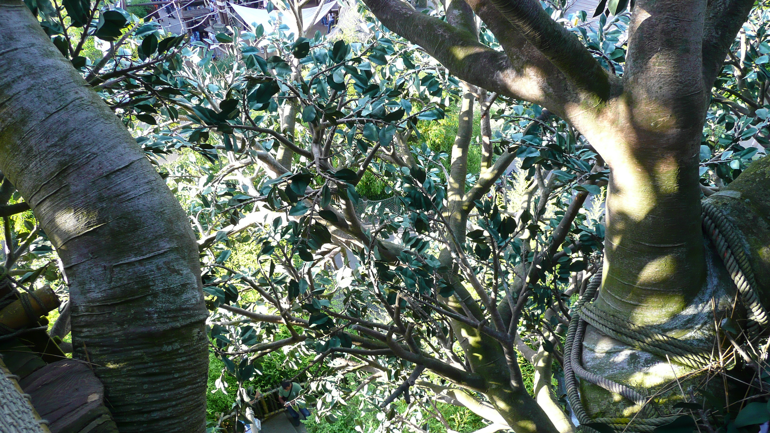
<question>Give the depth of the thick tree branch at (439,367) relative to the camera. Tell me briefly.</question>
<answer>Approximately 481 centimetres.</answer>
<question>Give the depth of point (617,104) relative to the camera. Tell me briefly.</question>
<answer>Approximately 311 centimetres.</answer>
<question>Give the depth of point (747,241) relative to the camera. Tell me briefly.</question>
<answer>Approximately 319 centimetres.</answer>
<question>Give the depth of point (82,202) relative to the camera. Tell me briefly.</question>
<answer>Approximately 241 centimetres.</answer>
<question>Give the depth of point (625,343) relative to the camera. Tell me briefly.</question>
<answer>Approximately 336 centimetres.</answer>
<question>dist point (617,104) to the thick tree branch at (439,367)? Tell me briefly.</question>
<answer>roughly 269 centimetres</answer>
<question>what's the real distance point (82,202) to point (747,241)
Tell me briefly.</question>
<answer>344 centimetres</answer>
